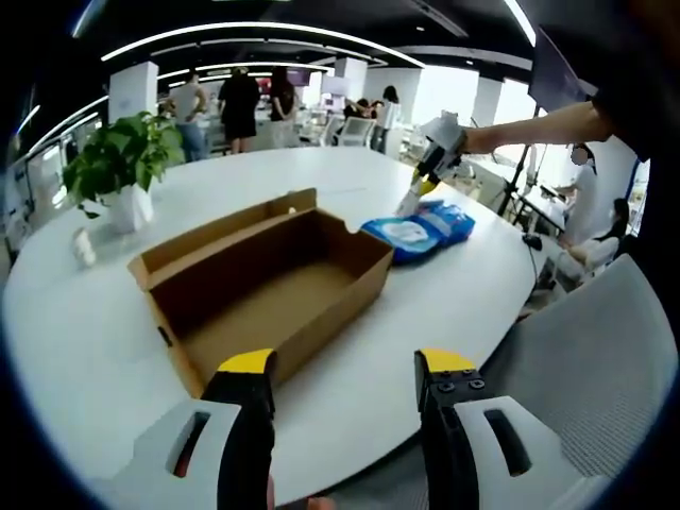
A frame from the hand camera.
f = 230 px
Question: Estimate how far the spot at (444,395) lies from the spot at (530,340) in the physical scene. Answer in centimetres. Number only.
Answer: 35.8

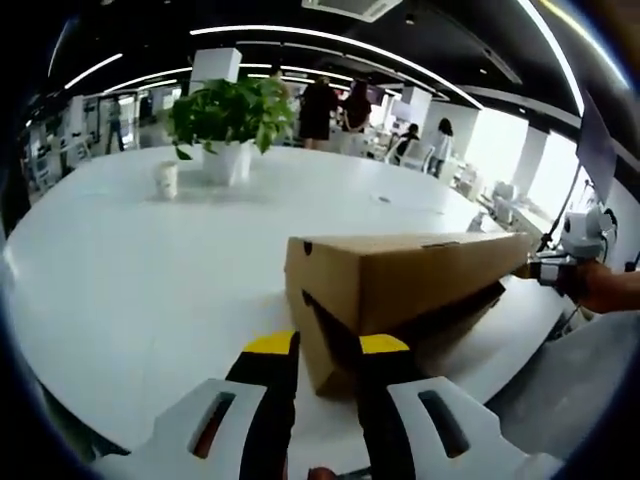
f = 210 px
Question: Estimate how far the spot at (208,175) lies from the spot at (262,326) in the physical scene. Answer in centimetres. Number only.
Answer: 47.2

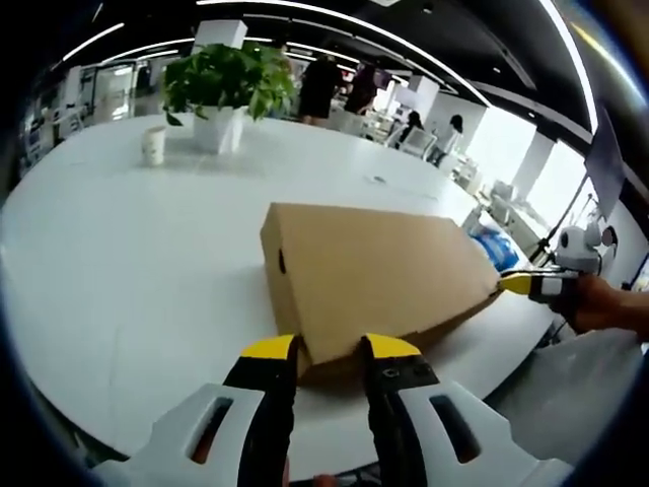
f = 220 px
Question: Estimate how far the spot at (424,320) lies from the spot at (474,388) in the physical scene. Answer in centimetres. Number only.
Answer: 19.1

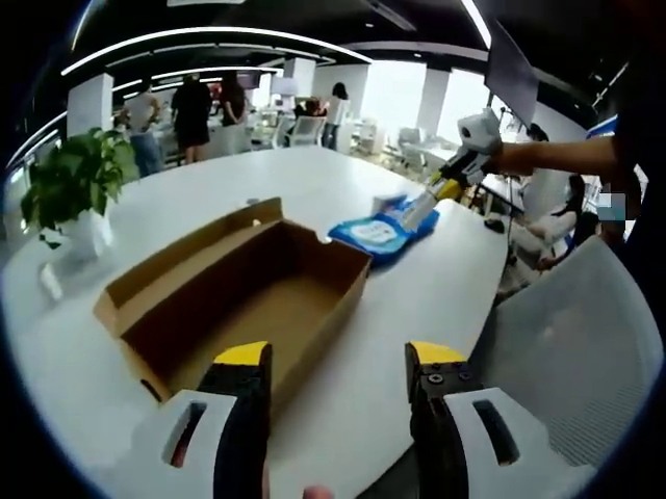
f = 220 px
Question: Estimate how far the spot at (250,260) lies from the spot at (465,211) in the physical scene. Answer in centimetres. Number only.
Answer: 77.7

